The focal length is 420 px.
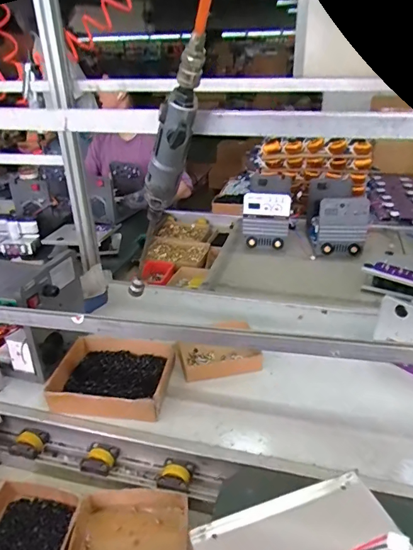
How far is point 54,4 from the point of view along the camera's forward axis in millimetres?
969

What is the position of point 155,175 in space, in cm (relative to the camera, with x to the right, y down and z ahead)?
(-6.1, -11.9, 50.7)

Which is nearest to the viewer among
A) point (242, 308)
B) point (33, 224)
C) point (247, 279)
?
point (242, 308)

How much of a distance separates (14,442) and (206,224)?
45.35 inches

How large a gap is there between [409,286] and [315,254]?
335 millimetres

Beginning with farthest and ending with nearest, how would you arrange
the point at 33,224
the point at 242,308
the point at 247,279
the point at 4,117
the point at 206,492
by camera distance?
the point at 33,224, the point at 247,279, the point at 242,308, the point at 206,492, the point at 4,117

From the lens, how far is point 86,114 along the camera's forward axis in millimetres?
534

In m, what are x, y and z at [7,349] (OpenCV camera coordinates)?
(-0.428, 0.161, 0.913)

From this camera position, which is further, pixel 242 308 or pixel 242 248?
pixel 242 248

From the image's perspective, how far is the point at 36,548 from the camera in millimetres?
684

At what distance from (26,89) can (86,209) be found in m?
0.33

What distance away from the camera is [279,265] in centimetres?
134.7

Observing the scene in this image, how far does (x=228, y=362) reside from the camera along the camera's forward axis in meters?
0.94

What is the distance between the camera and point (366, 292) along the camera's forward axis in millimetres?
1253

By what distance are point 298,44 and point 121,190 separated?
1098 mm

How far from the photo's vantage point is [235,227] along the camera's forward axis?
167.2cm

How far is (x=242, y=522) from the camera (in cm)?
44.3

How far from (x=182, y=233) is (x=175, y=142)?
128.1cm

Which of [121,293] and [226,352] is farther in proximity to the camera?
[121,293]

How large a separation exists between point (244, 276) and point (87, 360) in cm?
57.0

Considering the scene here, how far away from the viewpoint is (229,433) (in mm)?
802

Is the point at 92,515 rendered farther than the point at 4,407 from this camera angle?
No

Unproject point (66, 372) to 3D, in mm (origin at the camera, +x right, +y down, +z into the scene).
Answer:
(-292, 203, 884)
